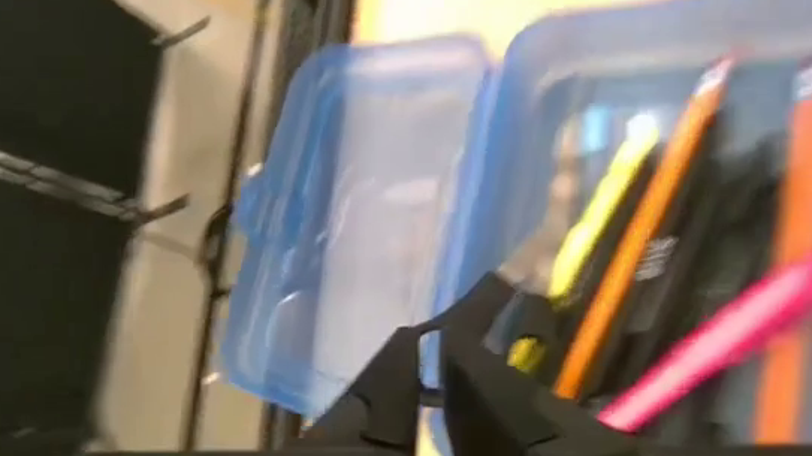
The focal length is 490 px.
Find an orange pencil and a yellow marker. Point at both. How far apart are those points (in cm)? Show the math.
Orange pencil: at (706, 100), depth: about 23.3 cm
Yellow marker: at (583, 236), depth: about 24.9 cm
Gap across the image: about 8.5 cm
Depth gap = 24.9 - 23.3 = 1.6 cm
Total distance = sqrt(gap across the image^2 + depth gap^2) = sqrt(8.5^2 + 1.6^2) = 8.6 cm
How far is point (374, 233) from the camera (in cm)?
32.7
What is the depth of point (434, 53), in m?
0.338
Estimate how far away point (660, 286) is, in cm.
22.1
